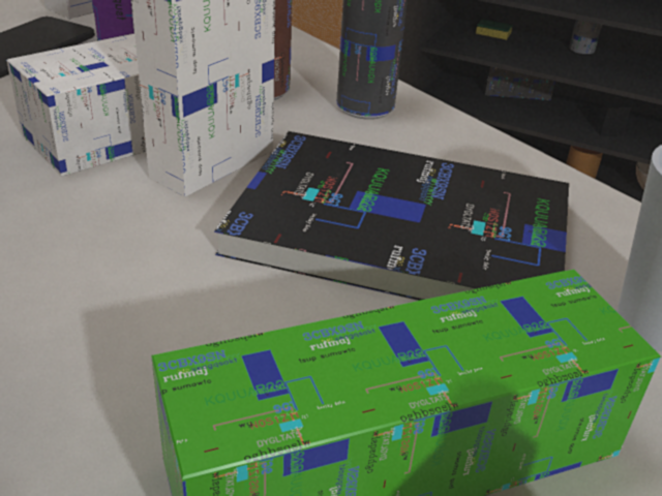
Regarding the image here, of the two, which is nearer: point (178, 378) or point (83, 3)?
point (178, 378)

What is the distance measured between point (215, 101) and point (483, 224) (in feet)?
0.670

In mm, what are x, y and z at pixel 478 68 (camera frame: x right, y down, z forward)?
(429, -523, 2196)

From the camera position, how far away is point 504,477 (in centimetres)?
34.8

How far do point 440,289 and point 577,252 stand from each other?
0.121 metres

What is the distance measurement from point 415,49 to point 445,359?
164.4 cm

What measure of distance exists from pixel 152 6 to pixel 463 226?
9.64 inches

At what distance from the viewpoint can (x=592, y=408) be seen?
1.116 ft

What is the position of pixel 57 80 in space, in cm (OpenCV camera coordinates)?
(-19.6, -12.1, 54.1)

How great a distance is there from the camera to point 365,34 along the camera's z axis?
61.6cm

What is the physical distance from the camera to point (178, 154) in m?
0.527

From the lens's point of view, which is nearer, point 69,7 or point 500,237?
point 500,237

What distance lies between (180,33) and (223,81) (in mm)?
57

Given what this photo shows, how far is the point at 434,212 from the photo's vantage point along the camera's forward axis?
1.680ft

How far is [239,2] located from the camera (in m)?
0.509

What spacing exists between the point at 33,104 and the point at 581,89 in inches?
71.93

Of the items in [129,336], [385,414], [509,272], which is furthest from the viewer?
[509,272]

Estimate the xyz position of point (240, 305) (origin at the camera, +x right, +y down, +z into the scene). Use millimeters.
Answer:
(-54, 34, 453)

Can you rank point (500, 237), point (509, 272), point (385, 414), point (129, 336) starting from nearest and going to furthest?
1. point (385, 414)
2. point (129, 336)
3. point (509, 272)
4. point (500, 237)

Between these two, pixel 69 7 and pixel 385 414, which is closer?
pixel 385 414

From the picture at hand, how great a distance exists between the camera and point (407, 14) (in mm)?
1536

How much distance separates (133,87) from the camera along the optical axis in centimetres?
56.0

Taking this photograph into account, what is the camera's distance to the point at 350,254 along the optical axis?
0.468 metres
